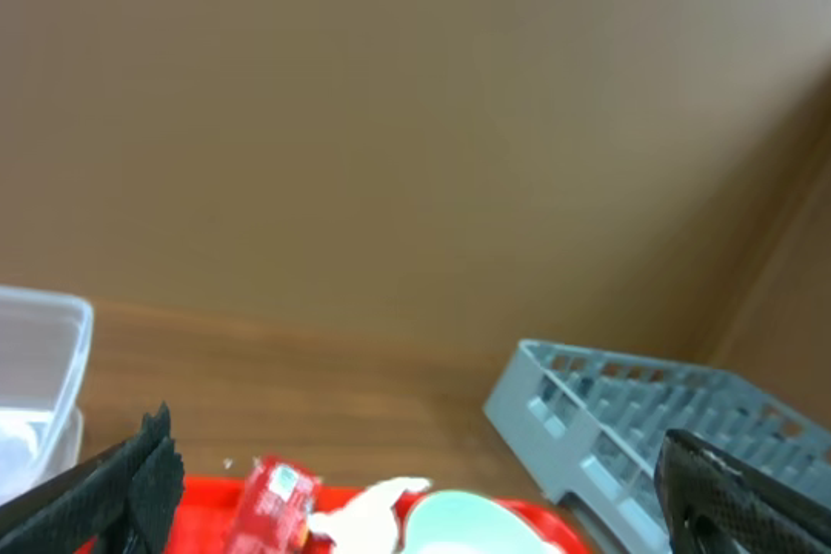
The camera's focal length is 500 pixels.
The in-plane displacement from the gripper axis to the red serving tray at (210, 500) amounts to 5.9 in to the left and 9.1 in down.
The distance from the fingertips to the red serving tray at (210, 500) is 13.0 in.
